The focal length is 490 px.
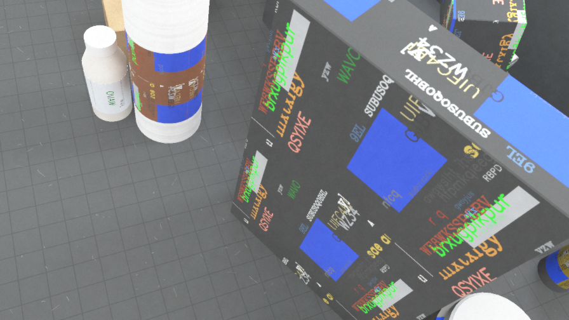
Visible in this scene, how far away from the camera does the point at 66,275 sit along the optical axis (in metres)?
0.47

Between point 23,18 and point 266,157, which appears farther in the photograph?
point 23,18

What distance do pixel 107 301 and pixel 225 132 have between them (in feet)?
0.75

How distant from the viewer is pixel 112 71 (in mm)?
499

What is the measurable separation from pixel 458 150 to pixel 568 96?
1.649 ft

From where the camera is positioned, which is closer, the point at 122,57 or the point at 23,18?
the point at 122,57

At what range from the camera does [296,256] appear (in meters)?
0.48

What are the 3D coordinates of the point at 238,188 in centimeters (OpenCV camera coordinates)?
(-4.6, 2.9, 48.2)

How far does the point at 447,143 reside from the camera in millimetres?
260

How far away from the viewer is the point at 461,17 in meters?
0.48

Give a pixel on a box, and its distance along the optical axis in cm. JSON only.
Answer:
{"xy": [486, 26], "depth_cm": 48.2}

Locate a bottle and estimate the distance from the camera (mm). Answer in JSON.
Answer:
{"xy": [107, 74], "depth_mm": 498}

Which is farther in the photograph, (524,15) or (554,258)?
(554,258)

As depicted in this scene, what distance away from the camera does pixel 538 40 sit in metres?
0.67

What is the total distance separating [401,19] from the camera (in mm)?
286

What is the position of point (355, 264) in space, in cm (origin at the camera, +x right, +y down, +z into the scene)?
(5.9, 8.8, 40.9)

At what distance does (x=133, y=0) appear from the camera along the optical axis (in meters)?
0.40

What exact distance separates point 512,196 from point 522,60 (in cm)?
52.4

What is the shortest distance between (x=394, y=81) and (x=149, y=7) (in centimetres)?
23.5
